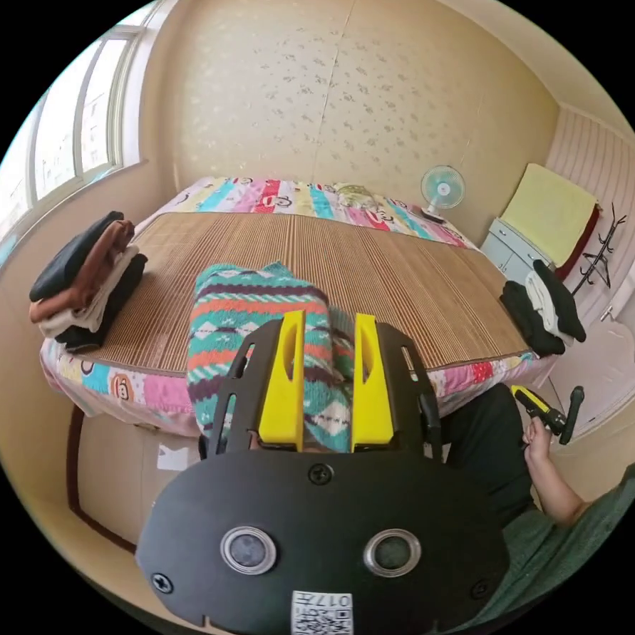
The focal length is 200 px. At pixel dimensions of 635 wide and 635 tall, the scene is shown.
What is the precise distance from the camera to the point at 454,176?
113.4 cm

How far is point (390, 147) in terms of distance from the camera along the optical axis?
47.78 inches

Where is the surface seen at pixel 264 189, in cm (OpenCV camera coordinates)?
(-38.2, -89.3, 123.6)

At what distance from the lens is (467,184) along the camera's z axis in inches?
52.76

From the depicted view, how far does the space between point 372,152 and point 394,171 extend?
249mm

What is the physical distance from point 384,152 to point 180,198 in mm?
1572

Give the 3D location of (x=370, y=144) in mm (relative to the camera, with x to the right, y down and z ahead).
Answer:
(395, -1371, 1212)

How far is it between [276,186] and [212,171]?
67.1 centimetres

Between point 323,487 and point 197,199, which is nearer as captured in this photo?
point 323,487

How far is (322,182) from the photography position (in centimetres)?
147.5

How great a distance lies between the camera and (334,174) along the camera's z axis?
4.665ft

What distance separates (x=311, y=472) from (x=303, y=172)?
6.049 ft

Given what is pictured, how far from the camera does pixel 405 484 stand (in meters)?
0.042

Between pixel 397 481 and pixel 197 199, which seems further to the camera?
pixel 197 199

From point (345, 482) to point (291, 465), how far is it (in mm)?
16

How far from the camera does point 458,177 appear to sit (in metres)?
1.126

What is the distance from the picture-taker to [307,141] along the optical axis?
1.219 meters

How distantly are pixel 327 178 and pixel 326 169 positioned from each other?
0.081 meters

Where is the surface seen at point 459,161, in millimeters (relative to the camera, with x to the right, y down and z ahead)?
(1246, -1408, 1193)

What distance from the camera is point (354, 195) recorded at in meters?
1.345

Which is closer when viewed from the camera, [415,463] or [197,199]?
[415,463]
